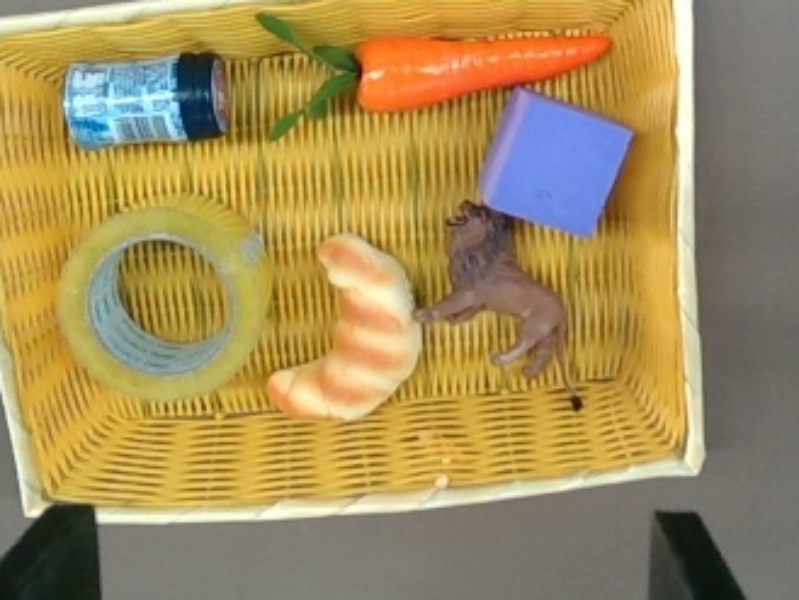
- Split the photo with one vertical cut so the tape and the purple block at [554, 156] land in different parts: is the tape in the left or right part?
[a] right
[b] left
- [b]
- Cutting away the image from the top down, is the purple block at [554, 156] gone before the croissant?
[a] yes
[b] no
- [a]
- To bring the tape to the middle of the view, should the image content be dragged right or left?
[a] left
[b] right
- [b]
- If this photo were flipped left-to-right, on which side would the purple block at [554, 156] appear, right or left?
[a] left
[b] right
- [a]
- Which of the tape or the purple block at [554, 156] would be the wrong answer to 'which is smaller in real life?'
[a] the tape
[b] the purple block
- [a]
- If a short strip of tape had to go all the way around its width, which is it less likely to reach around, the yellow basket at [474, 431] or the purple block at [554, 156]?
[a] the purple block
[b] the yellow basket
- [b]
